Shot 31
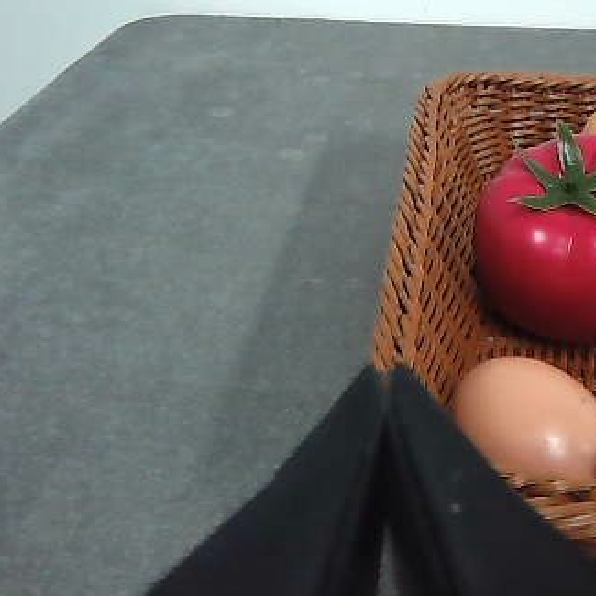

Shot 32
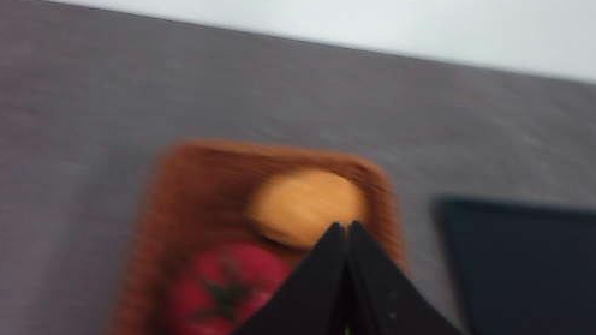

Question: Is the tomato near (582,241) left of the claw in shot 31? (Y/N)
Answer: N

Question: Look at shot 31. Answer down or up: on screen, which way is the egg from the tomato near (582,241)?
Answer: Down

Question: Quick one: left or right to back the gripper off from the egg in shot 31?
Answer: Left

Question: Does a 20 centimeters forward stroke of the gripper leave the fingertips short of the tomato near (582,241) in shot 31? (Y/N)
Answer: N

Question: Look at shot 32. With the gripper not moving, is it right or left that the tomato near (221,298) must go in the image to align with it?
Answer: Right

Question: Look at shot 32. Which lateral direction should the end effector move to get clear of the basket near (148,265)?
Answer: Right

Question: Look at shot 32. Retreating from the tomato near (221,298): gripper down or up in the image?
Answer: Up

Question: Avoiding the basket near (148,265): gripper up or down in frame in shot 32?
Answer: Up

